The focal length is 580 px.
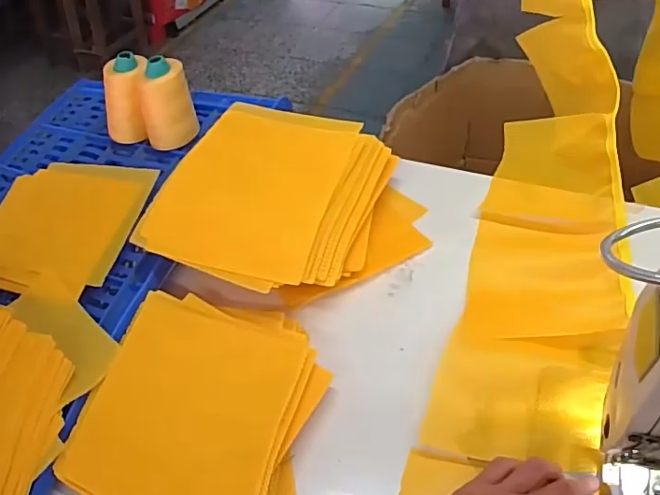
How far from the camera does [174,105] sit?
669 mm

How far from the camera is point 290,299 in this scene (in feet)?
1.81

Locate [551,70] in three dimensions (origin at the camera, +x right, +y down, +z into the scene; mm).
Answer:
(289, -237, 697)

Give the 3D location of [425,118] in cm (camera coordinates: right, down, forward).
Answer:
(16.6, -22.7, 98.8)

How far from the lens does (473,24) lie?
0.96m

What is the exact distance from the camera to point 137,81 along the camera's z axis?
66.2 centimetres

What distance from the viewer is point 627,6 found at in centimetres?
93.1

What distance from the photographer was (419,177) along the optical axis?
2.211 ft

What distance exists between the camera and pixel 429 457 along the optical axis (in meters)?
0.43

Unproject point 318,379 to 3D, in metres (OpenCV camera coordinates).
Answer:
(-0.014, 0.106, 0.462)

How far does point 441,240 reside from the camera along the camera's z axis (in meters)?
0.59

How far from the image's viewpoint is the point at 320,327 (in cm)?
52.1
